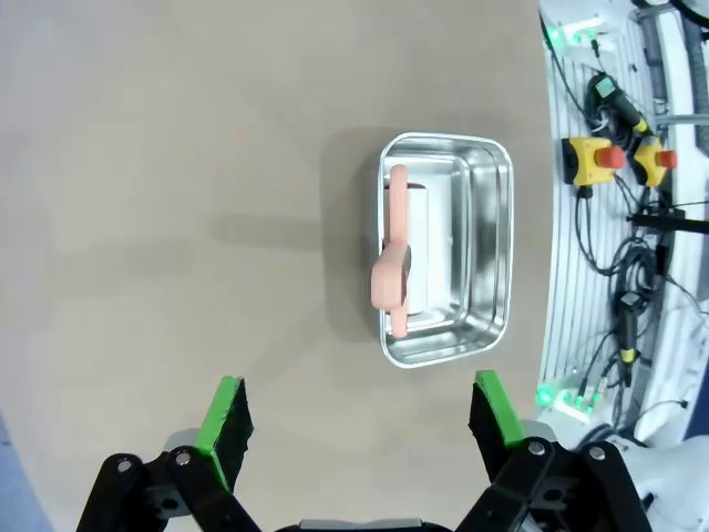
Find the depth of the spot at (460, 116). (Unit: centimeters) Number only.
35.8

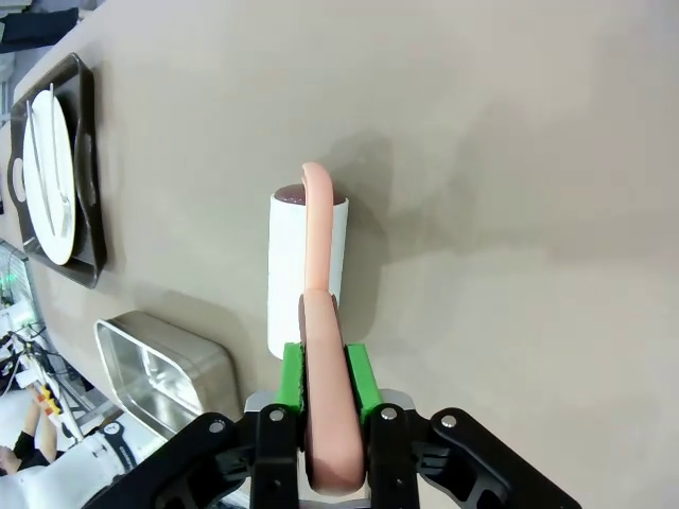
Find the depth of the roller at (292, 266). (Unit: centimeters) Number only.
20.0

